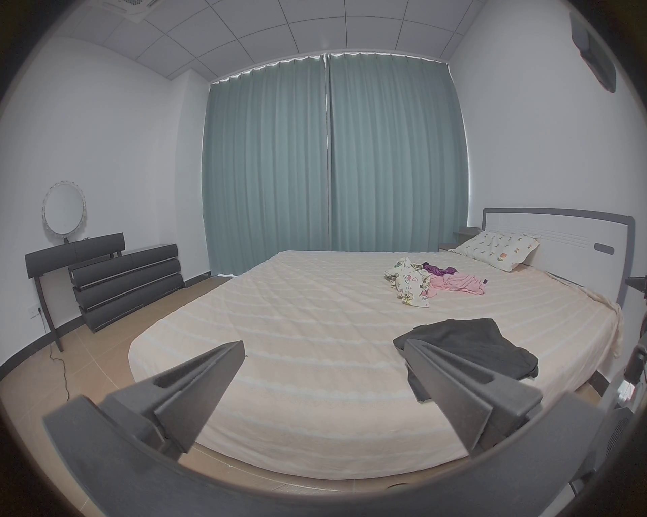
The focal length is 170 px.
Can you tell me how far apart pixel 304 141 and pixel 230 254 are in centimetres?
163.5

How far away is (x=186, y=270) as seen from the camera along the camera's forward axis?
180.5cm

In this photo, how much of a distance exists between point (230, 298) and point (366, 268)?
739 millimetres

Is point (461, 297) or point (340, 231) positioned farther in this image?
point (340, 231)

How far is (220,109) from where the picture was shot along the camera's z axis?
5.567ft

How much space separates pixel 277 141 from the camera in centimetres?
173.8

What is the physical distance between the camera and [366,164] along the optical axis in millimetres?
1687

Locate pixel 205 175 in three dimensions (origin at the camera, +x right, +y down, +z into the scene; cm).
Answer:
(-154.6, -110.4, 190.9)

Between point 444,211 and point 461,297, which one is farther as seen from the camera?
point 444,211

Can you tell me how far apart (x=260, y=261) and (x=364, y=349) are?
6.216 feet

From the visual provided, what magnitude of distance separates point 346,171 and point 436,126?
1.220 m

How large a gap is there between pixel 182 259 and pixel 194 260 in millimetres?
167

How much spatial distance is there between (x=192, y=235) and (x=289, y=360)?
2241 mm

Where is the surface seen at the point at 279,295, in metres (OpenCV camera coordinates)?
(-0.171, 0.143, 0.667)

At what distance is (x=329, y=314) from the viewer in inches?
20.98

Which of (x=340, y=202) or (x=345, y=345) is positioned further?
(x=340, y=202)

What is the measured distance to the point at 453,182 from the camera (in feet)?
5.230

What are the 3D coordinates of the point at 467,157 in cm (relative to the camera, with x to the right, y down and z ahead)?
(167.3, -117.8, 148.0)

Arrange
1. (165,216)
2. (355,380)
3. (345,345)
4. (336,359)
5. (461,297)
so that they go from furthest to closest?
(165,216), (461,297), (345,345), (336,359), (355,380)

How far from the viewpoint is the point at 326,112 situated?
5.236 ft

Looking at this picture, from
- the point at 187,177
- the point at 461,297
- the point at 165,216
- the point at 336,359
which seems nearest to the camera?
the point at 336,359

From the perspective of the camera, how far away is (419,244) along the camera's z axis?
1.811 metres

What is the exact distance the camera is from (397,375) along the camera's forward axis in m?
0.290
